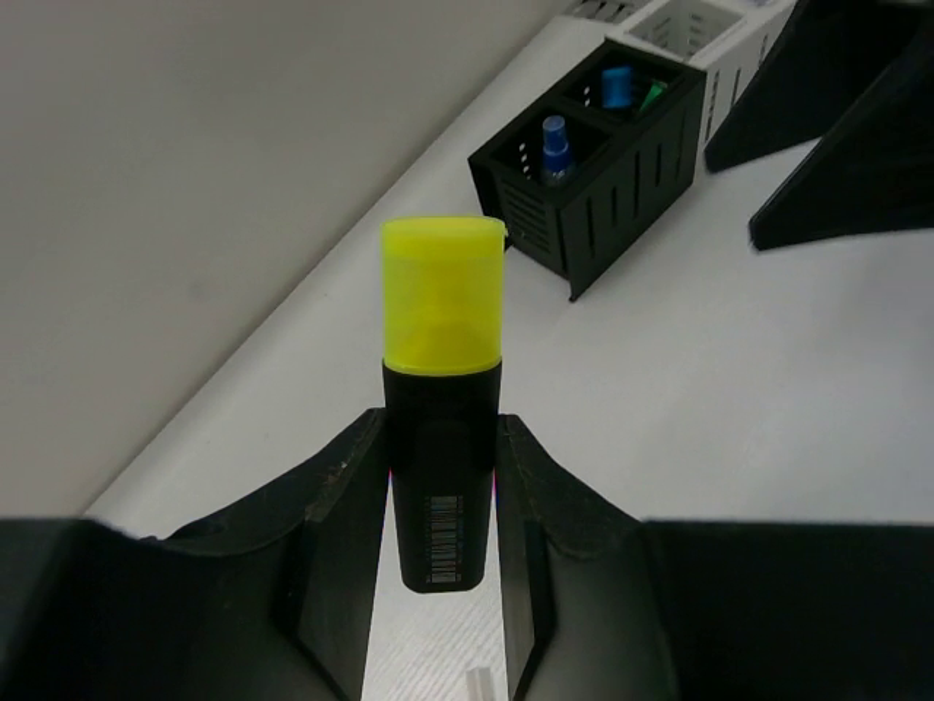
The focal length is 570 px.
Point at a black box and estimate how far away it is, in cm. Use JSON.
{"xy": [637, 154], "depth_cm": 47.3}
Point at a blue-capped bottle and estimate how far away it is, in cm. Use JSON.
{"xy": [556, 149], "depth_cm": 46.2}
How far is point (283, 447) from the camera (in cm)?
54.1
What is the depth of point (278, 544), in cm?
6.4
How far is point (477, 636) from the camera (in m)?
0.42
